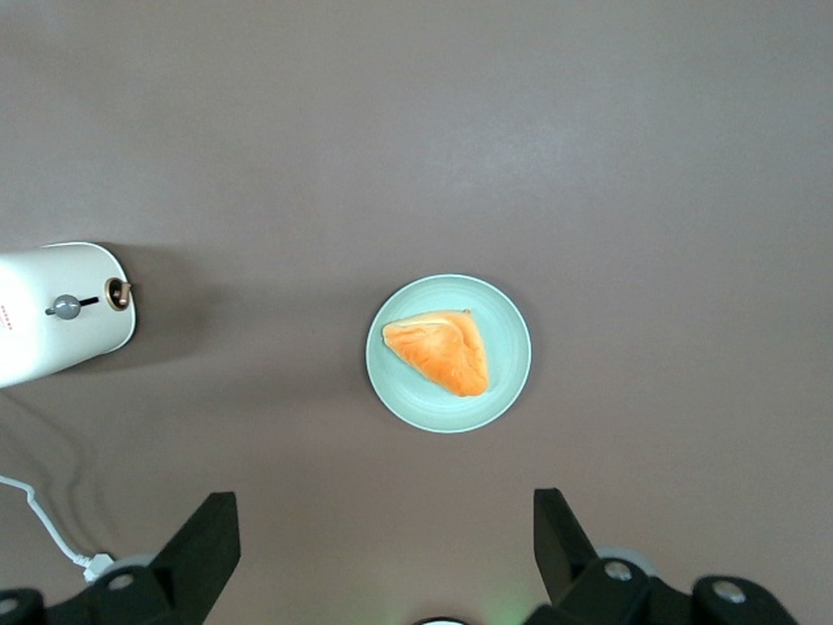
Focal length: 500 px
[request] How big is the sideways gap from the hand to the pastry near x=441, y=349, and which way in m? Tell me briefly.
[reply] Around 0.030 meters right.
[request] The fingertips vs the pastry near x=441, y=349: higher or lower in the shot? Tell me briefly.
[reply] In the shot, the fingertips appear lower than the pastry near x=441, y=349.
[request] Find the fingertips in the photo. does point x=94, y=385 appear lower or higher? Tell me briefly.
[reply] In the photo, point x=94, y=385 appears higher than the fingertips.
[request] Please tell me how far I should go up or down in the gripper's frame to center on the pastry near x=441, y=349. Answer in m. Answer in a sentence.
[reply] Shift 0.043 meters down.
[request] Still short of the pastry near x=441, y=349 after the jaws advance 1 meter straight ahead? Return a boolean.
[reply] false
